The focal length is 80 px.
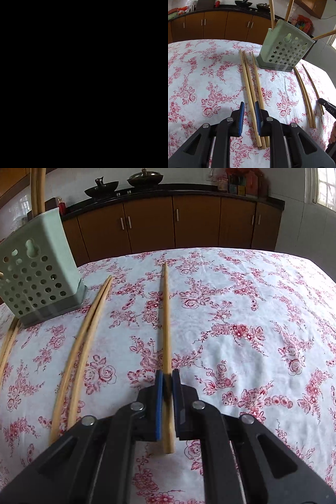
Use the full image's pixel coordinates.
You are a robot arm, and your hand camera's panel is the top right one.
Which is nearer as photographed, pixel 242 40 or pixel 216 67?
pixel 216 67

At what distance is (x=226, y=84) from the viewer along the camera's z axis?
157 mm

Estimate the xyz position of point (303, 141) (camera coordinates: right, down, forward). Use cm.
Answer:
(4.6, 5.0, 4.6)

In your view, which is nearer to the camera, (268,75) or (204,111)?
(204,111)

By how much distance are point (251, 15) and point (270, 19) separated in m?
0.305

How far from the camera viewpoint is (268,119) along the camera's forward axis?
0.076 metres

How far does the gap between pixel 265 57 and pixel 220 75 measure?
120 millimetres

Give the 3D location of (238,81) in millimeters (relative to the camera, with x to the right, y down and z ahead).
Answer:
(-30, -7, 171)

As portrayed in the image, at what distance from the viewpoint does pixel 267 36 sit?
0.173 metres

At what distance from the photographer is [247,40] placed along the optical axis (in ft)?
3.986

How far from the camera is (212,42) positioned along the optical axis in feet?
0.763

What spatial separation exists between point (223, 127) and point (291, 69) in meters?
0.263

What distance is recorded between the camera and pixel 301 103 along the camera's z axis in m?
0.182

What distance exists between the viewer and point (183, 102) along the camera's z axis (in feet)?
0.342

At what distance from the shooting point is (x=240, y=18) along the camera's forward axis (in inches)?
34.88

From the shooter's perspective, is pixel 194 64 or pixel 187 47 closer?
pixel 194 64

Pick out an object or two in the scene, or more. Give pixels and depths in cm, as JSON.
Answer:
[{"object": "flowered tablecloth", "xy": [185, 77], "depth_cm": 13.4}, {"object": "perforated green plastic holder", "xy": [284, 51], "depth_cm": 18.0}, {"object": "pale wooden chopsticks", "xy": [248, 89], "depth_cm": 16.0}]

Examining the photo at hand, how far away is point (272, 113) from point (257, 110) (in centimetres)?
6.5
